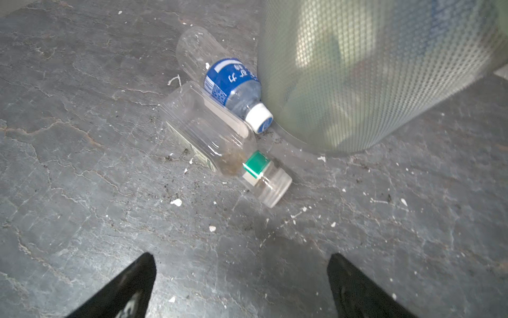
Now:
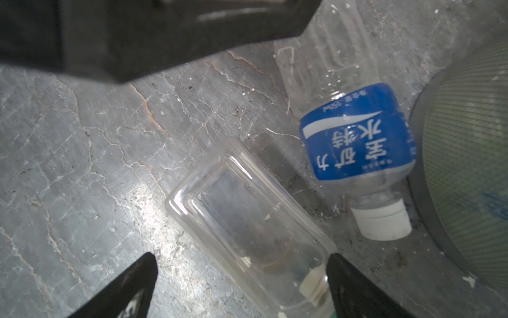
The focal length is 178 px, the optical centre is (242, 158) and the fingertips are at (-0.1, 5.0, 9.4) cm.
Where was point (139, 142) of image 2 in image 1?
[86, 158]
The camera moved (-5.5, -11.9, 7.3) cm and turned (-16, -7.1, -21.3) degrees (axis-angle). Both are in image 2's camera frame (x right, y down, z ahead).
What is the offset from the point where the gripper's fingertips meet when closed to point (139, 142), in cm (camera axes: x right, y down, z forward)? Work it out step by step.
In image 1: (86, 158)
Lens distortion: small
Corrected for the turn = (86, 158) rotated by (16, 7.1, 21.3) degrees = (130, 57)
Shift in y = 57 - 142 = -85 px
Pixels from centre = 57 - 158 = -101 px
Depth = (focal length × move down - pixels from centre × move ahead) / shift = (178 × (-11.9) - (-101) × 7.3) / (-85) = (-2118.2 - (-737.3)) / (-85) = -1380.9 / (-85) = 16.2 cm
Right of the camera ≈ -9.4 cm
Down from the camera ≈ -1.3 cm
Offset = (right, down, depth) - fingertips = (-9.4, -1.3, 16.2) - (-0.1, 5.0, 9.4) = (-9.3, -6.3, 6.8) cm
Would the fingertips close on that exact spot? no
